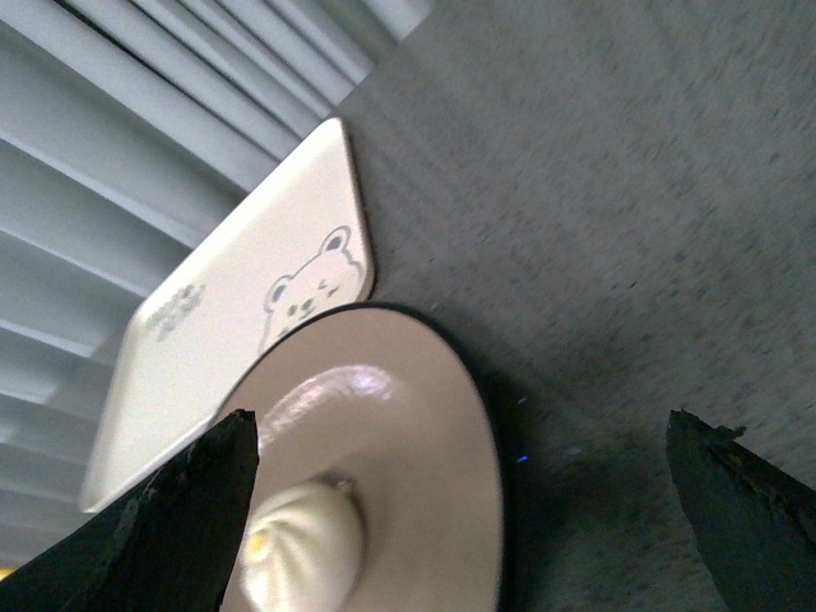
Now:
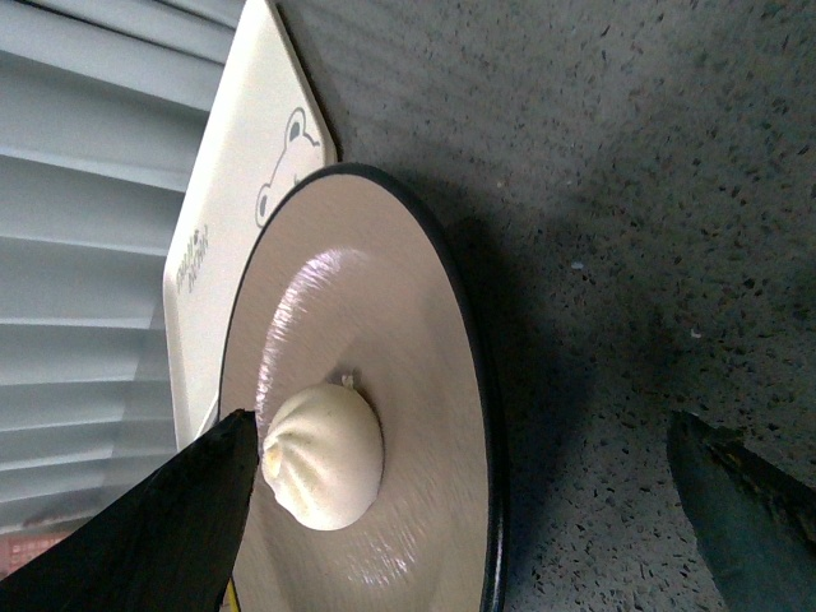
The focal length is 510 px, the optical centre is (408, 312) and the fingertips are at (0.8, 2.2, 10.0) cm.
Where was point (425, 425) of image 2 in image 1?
[418, 543]
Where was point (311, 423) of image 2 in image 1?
[308, 519]
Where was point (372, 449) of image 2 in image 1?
[354, 558]
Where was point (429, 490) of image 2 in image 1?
[407, 604]
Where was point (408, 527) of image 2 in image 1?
out of view
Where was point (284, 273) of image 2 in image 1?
[297, 376]
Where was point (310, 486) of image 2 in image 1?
[291, 579]
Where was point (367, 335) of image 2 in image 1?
[373, 449]
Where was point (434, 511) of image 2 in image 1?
out of view
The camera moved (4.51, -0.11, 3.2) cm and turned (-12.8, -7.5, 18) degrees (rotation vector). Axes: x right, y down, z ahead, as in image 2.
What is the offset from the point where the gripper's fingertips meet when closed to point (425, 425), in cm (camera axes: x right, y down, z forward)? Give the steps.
Match in image 1: (418, 543)
Lens distortion: small
With the camera's turn undone = (418, 543) rotated by (12.8, 7.5, -18) degrees = (532, 397)
Shift in x = 532 - 425 = 107 px
Pixels from centre = 532 - 408 = 124 px
Depth = (focal length * move right - pixels from centre * move ahead) / shift = (510 * 4.51 - 124 * 3.2) / 107 = (2300.1 - 396.8) / 107 = 1903.3 / 107 = 17.8 cm
Right of the camera = (x - centre x) * depth / focal length = (425 - 408) * 17.8 / 510 = 0.6 cm
Down from the camera = (y - centre y) * depth / focal length = (425 - 312) * 17.8 / 510 = 3.9 cm
Offset = (right, down, depth) - fingertips = (0.6, 3.9, 17.8) - (0.8, 2.2, 10.0) = (-0.2, 1.7, 7.8) cm
Would the fingertips close on that exact spot? no
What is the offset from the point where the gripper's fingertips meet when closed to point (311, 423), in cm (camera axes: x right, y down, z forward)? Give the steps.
Match in image 1: (308, 519)
Lens distortion: small
With the camera's turn undone = (308, 519) rotated by (12.8, 7.5, -18) degrees = (426, 405)
Shift in x = 426 - 311 = 115 px
Pixels from centre = 426 - 408 = 18 px
Depth = (focal length * move right - pixels from centre * move ahead) / shift = (510 * 4.51 - 18 * 3.2) / 115 = (2300.1 - 57.6) / 115 = 2242.5 / 115 = 19.5 cm
Right of the camera = (x - centre x) * depth / focal length = (311 - 408) * 19.5 / 510 = -3.7 cm
Down from the camera = (y - centre y) * depth / focal length = (423 - 312) * 19.5 / 510 = 4.2 cm
Offset = (right, down, depth) - fingertips = (-3.7, 4.2, 19.5) - (0.8, 2.2, 10.0) = (-4.5, 2.0, 9.5) cm
Would the fingertips close on that exact spot? no
